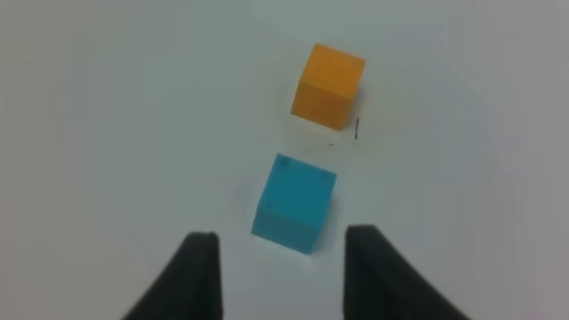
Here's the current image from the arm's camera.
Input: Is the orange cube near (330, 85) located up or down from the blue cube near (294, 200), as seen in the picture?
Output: Up
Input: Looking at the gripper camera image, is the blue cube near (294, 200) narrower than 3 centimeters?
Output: No
